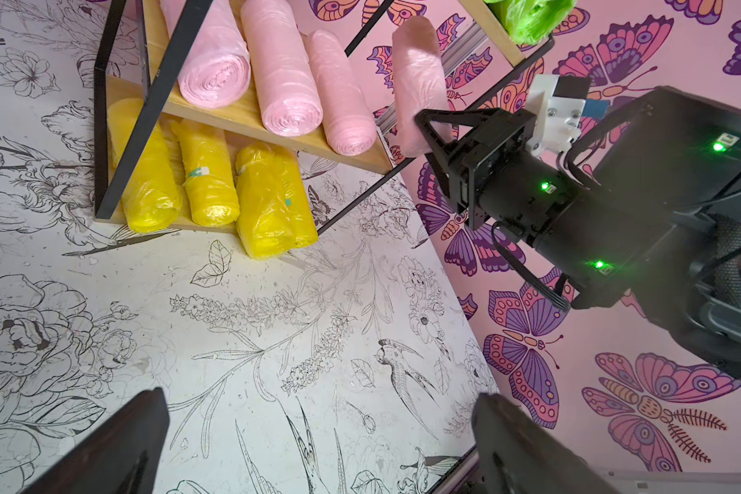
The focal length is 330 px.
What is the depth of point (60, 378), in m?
0.26
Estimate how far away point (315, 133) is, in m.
0.34
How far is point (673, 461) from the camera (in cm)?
53.6
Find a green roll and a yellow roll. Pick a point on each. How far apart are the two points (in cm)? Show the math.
Green roll: at (531, 12), depth ≈ 28.0 cm
Yellow roll: at (265, 229), depth ≈ 39.7 cm
Difference in the image plane ≈ 30.4 cm
Depth difference = 39.7 - 28.0 = 11.7 cm
Distance = sqrt(difference in the image plane^2 + depth difference^2) = sqrt(30.4^2 + 11.7^2) = 32.6 cm
